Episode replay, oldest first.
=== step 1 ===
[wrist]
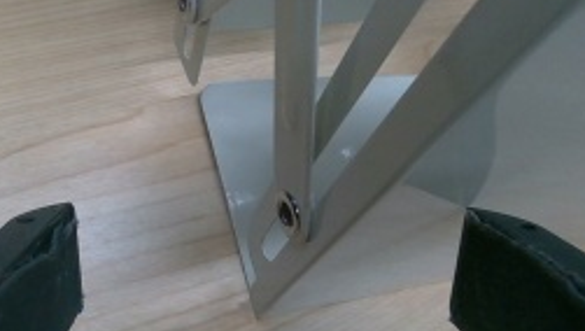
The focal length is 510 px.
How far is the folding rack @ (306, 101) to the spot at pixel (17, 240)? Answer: 5.0 cm
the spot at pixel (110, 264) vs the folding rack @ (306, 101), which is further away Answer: the spot at pixel (110, 264)
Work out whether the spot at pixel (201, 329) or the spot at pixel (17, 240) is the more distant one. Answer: the spot at pixel (201, 329)
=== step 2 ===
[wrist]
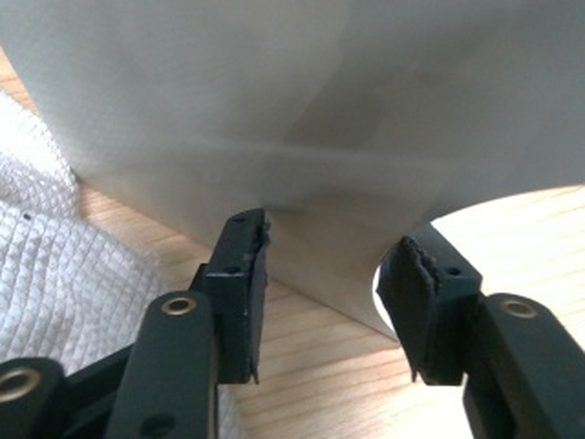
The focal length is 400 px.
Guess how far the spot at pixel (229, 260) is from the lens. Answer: 7.8 cm
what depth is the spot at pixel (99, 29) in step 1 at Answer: 18.0 cm
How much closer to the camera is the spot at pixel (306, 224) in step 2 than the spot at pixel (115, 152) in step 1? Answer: 6.0 cm
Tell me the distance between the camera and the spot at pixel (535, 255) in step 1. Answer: 7.8 cm
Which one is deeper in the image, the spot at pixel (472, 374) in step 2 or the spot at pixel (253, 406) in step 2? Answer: the spot at pixel (253, 406) in step 2
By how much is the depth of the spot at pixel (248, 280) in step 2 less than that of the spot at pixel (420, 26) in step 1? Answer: 16.4 cm
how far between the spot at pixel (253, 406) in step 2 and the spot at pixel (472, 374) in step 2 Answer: 7.8 cm
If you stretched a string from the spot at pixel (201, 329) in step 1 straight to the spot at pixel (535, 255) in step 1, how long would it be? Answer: 9.0 cm
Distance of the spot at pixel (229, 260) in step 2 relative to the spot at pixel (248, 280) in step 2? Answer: 0.6 cm
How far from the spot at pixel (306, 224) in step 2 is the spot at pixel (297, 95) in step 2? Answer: 3.5 cm
